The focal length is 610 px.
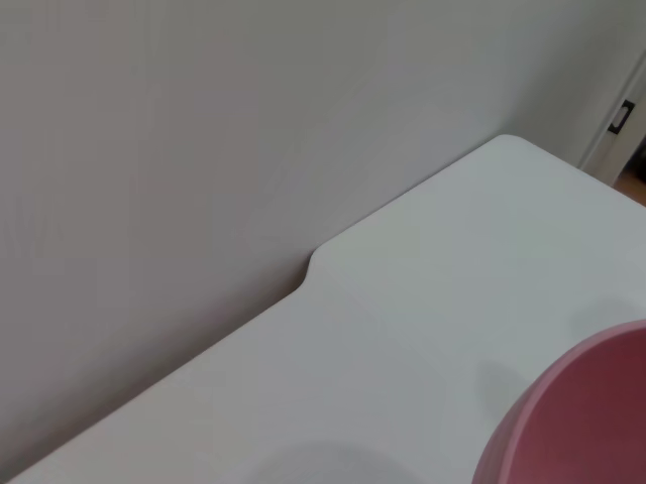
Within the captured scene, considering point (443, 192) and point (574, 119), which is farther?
point (574, 119)

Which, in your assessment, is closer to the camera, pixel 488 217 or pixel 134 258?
pixel 134 258

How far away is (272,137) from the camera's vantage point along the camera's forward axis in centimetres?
40.4

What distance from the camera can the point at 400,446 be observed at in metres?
0.414

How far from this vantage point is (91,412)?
422 mm

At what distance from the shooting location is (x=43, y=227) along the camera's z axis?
0.301 meters

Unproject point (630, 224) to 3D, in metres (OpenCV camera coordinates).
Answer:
(0.342, -0.022, 0.678)

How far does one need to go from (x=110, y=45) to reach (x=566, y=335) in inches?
16.81

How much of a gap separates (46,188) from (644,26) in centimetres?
103.5

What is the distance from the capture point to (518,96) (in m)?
0.741

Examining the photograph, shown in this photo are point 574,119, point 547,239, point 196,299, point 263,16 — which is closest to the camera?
point 263,16

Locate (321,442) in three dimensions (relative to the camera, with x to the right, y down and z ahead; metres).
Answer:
(0.003, 0.130, 0.406)

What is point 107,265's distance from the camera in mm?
352

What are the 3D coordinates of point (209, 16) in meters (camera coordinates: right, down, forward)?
(-0.053, -0.114, 0.310)

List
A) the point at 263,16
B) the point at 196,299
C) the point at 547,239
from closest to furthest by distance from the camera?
the point at 263,16
the point at 196,299
the point at 547,239

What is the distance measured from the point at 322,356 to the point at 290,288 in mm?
108

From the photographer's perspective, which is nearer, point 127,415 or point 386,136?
point 127,415

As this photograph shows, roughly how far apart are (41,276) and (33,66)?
115 millimetres

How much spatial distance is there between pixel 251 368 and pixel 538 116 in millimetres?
603

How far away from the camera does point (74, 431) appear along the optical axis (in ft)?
1.372

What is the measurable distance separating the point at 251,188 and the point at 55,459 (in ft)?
0.676

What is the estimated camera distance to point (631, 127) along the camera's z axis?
1.823m

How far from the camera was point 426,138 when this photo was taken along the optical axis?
60.4 cm
